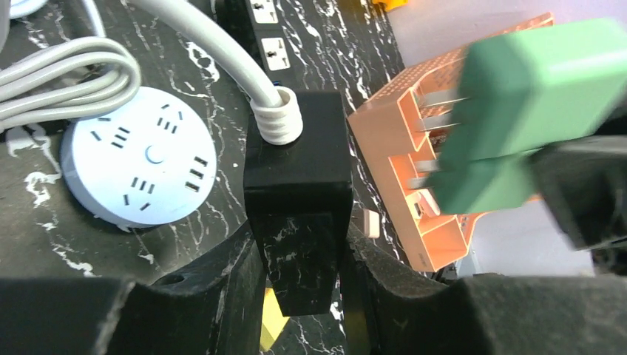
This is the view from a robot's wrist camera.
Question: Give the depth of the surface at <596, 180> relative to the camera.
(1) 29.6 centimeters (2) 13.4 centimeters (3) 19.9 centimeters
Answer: 2

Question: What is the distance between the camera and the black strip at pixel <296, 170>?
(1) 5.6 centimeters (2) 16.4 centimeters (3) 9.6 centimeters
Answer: 3

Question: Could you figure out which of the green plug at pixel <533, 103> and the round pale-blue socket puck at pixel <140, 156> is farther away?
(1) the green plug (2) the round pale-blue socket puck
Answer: 2

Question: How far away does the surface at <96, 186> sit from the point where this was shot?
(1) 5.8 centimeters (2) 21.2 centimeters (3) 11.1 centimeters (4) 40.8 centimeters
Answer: 2

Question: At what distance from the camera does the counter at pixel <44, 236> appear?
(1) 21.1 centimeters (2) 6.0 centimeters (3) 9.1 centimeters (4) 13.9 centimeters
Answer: 1

